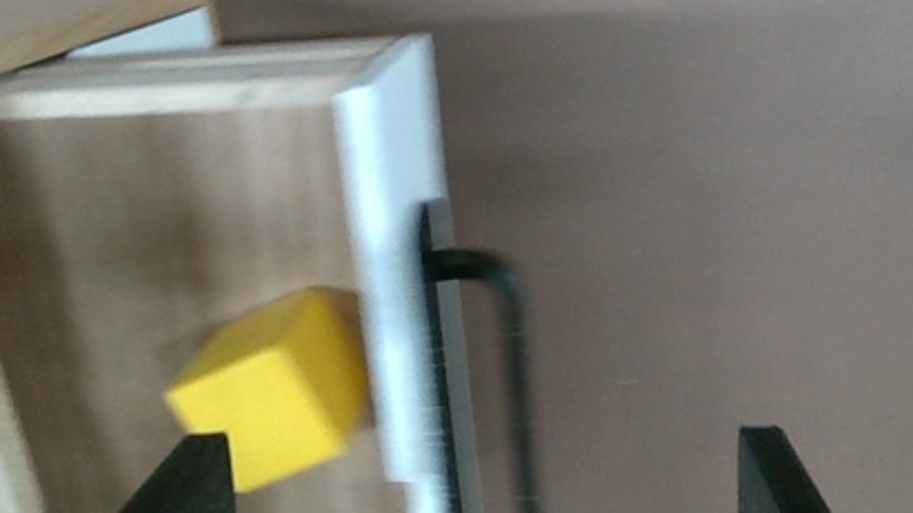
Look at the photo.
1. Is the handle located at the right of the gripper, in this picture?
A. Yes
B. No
B
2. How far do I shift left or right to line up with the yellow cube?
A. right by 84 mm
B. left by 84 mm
B
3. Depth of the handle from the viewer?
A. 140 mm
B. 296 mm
B
